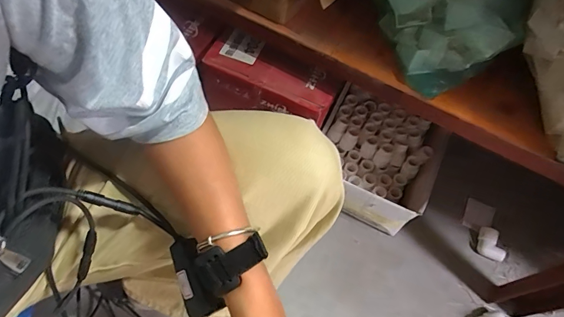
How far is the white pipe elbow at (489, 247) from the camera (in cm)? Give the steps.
Edge pixels: (491, 227), (491, 260)
True size ≈ 6.6 cm
Apparent size = 260 - 227 = 33 px
Focal length ≈ 390 px
Depth = focal length * true size / apparent size = 390 * 6.6 / 33 = 78.0 cm
